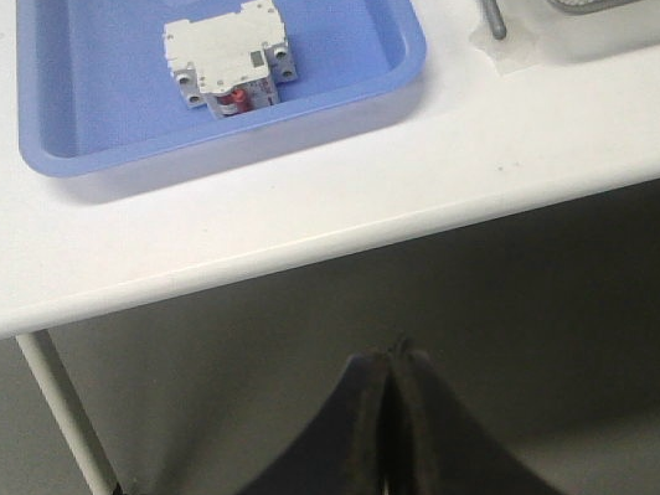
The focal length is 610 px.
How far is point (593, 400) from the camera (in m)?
1.045
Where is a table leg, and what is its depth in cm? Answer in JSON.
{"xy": [67, 431], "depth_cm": 92.2}
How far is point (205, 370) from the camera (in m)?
1.167
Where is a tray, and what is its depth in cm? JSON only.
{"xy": [398, 70], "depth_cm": 37.9}
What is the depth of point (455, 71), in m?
0.414
